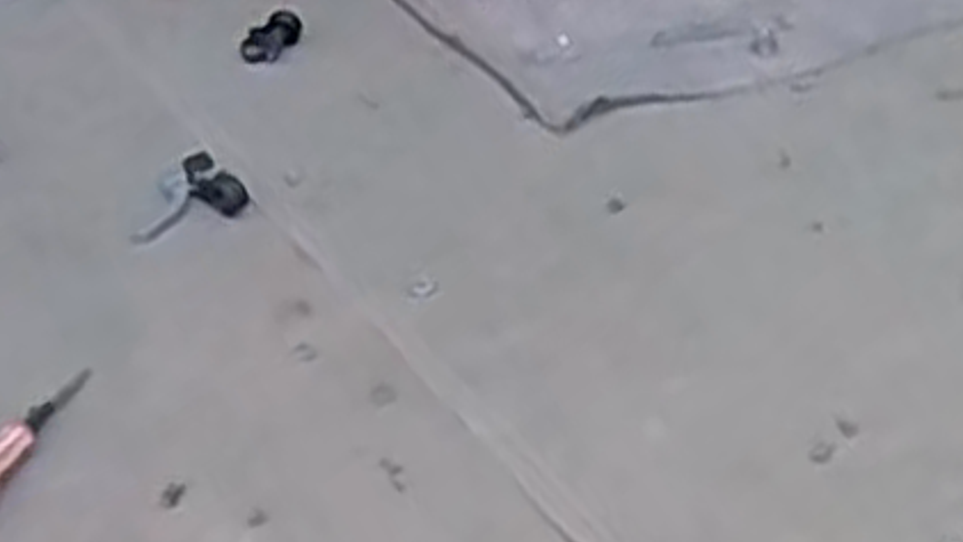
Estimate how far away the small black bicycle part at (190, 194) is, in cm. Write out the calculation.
Edges: (130, 238), (252, 203)
Physical size ≈ 9.9 cm
Apparent size = √((252 − 130)² + (238 − 203)²) = 127 px
Focal length ≈ 1650 px
Distance from the camera = focal length × physical size / apparent size = 1650 × 9.9 / 127 = 128.6 cm
